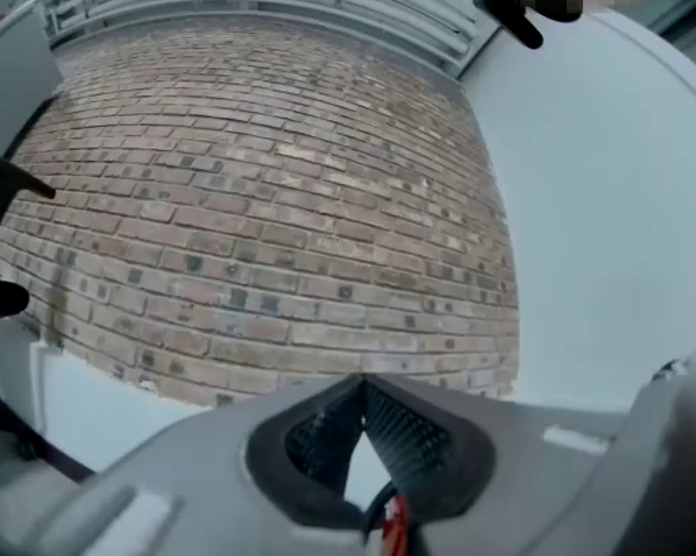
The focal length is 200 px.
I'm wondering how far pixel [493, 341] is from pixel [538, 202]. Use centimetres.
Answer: Around 64.8 cm.
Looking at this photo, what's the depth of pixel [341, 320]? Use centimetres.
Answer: About 49.2 cm from the camera.
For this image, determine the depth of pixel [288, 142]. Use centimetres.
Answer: Maybe 55.3 cm.
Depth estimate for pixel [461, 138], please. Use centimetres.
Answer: It's roughly 86.8 cm from the lens.
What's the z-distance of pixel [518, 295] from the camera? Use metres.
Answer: Roughly 0.736 m from the viewpoint.
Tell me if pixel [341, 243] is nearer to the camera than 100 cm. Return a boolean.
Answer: True
